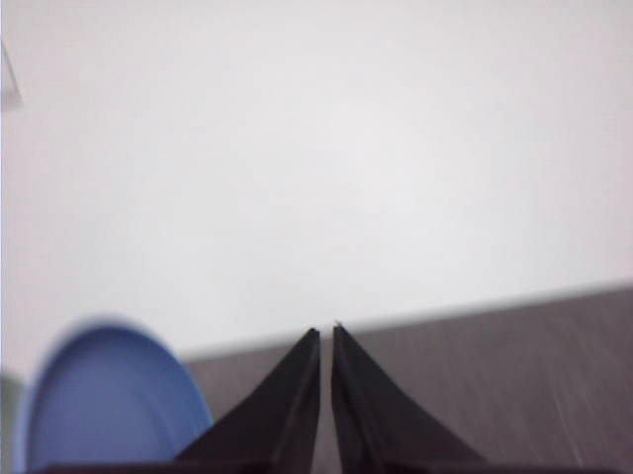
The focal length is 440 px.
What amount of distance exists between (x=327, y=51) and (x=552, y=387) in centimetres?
51.9

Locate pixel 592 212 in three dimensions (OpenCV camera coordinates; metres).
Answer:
(0.419, -0.036, 0.699)

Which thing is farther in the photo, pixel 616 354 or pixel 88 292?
pixel 88 292

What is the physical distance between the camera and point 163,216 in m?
0.745

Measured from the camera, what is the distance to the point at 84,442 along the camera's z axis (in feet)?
1.009

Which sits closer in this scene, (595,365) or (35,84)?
(595,365)

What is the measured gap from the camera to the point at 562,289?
0.716 metres

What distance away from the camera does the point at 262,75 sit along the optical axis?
0.668m

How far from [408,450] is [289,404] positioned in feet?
0.078

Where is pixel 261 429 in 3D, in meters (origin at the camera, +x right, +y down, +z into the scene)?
(-0.010, 0.032, 0.075)

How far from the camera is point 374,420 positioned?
7.7 cm

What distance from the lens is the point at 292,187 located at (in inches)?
28.31

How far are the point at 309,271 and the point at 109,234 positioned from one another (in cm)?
34.2

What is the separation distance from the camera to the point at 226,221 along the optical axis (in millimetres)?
746

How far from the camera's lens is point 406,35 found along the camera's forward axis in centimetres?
63.1

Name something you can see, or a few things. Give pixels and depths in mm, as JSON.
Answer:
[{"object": "blue plate", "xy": [110, 400], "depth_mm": 345}]

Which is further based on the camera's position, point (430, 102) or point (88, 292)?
point (88, 292)

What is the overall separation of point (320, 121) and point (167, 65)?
0.246 m
